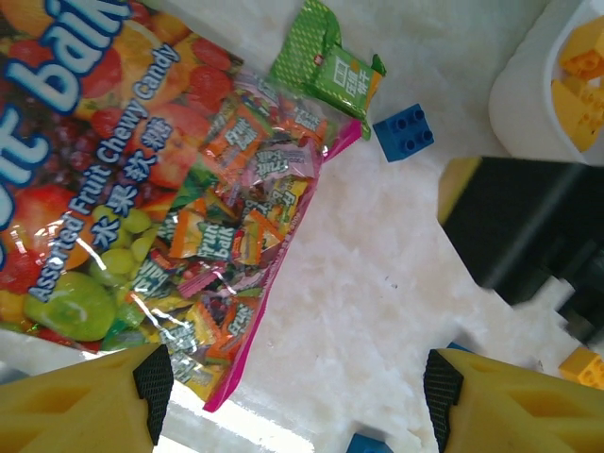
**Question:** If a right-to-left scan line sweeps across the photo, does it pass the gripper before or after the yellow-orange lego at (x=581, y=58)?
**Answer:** After

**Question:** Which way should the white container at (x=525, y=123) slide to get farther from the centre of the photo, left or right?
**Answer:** Right

